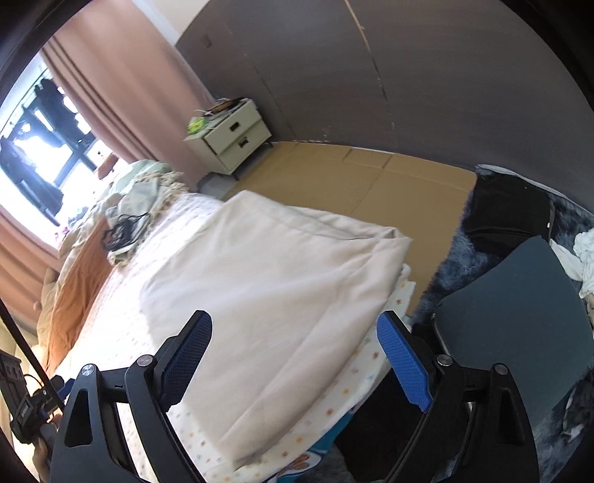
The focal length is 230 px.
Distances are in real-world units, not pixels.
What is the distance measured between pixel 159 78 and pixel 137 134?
0.480 meters

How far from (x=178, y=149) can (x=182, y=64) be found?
752 mm

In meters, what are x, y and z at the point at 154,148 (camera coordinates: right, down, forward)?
(-0.998, -0.713, 1.310)

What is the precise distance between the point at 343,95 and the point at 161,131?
4.101 feet

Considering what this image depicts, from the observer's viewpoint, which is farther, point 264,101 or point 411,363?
point 264,101

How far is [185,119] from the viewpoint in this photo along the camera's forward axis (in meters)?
1.405

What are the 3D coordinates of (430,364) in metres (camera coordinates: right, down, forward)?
(0.053, 0.046, 0.072)

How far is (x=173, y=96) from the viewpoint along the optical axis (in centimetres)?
127.7

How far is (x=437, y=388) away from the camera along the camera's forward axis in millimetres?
61

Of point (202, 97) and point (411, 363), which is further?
point (202, 97)

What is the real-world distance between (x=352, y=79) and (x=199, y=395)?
1276 mm

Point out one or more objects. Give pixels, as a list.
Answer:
- white nightstand (230, 134)
- dark chair (520, 316)

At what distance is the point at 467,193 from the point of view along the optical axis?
81.9cm

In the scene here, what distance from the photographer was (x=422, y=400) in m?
0.062

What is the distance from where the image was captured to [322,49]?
2.701 ft

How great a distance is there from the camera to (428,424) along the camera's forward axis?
1.81 inches

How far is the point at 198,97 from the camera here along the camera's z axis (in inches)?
55.89
